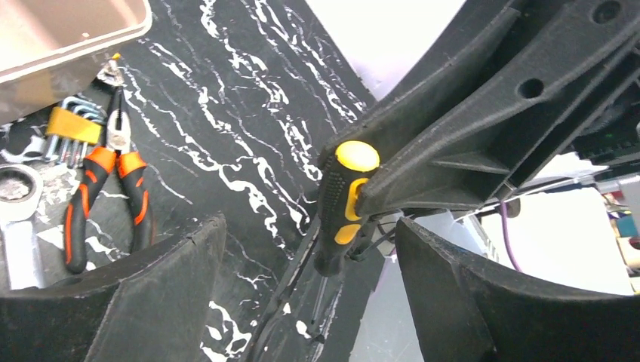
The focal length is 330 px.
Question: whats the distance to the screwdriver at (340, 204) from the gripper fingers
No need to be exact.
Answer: 2 cm

